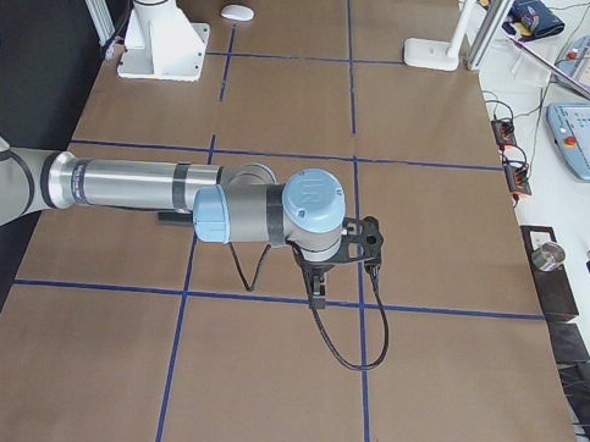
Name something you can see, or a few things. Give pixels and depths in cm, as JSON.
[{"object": "white computer mouse", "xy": [236, 12], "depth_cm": 157.8}, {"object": "white pedestal column", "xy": [161, 42], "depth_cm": 137.8}, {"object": "white desk lamp", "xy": [422, 53], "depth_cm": 145.6}, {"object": "dark blue pencil pouch", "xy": [529, 16], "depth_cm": 172.0}]
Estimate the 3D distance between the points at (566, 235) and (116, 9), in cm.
144.4
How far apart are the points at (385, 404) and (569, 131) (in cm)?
104.1
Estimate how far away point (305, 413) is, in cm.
88.9
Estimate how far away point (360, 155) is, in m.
1.252
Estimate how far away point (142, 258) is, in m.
1.073
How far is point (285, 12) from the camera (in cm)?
162.5
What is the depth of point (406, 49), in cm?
148.4
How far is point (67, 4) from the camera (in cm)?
138.6
